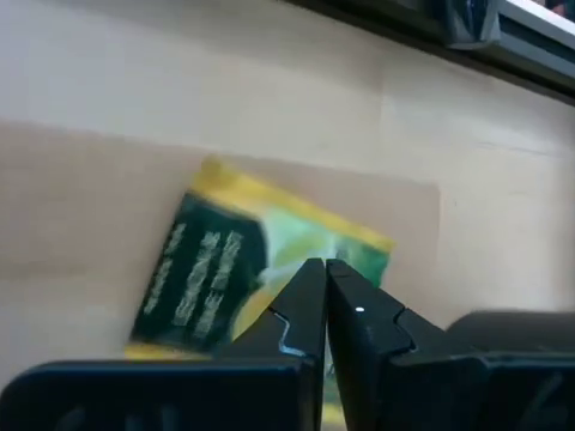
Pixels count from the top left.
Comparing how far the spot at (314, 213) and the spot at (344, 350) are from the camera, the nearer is the spot at (344, 350).
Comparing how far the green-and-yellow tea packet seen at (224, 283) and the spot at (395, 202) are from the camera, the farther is the spot at (395, 202).
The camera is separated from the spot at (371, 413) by seven centimetres.
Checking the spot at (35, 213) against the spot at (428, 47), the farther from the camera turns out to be the spot at (428, 47).
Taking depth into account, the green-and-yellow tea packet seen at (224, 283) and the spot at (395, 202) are seven centimetres apart.
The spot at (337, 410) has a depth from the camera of fourteen centimetres.
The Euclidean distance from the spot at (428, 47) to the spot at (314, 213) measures eight centimetres.
